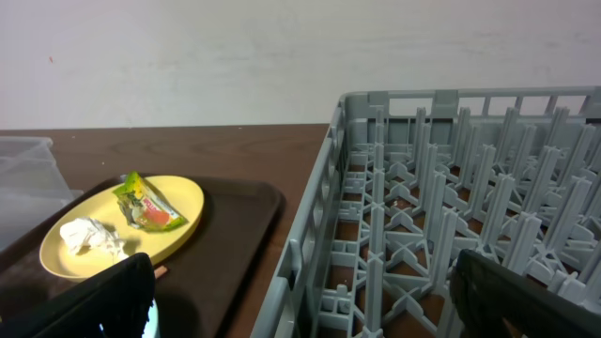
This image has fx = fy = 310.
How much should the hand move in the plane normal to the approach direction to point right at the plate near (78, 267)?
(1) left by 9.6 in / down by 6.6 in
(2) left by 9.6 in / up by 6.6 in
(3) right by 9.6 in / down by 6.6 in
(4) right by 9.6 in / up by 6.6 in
(1)
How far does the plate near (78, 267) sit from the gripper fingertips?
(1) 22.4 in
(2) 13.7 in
(2)
